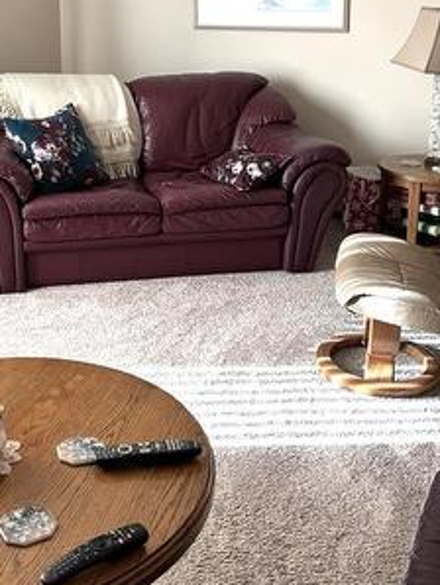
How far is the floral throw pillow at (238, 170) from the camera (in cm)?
425.4
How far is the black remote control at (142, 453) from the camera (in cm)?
183.8
